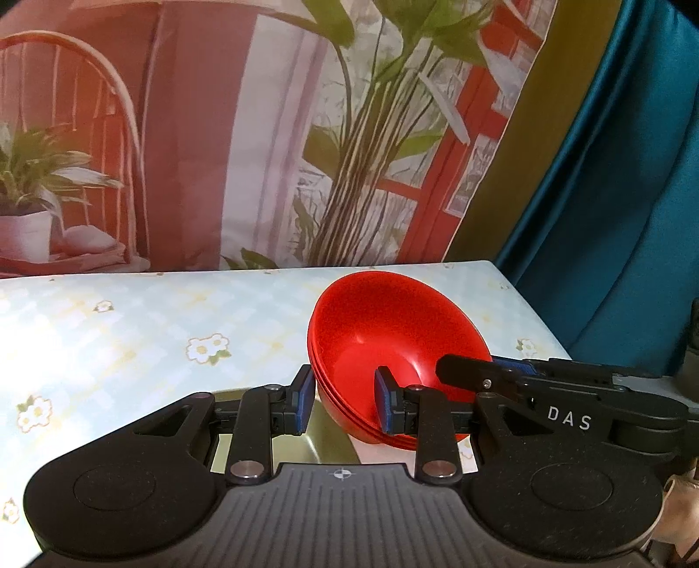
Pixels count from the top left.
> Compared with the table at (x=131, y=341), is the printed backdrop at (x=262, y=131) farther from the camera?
Yes
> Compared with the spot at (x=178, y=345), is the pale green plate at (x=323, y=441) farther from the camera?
No
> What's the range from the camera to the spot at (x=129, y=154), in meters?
The spot at (x=129, y=154) sits about 0.303 meters away.
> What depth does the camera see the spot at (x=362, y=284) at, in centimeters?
The depth is 20.1 centimeters.
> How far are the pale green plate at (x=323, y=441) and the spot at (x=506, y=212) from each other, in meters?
0.619 meters or so.
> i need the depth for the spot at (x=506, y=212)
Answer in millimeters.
The depth is 634 millimeters.
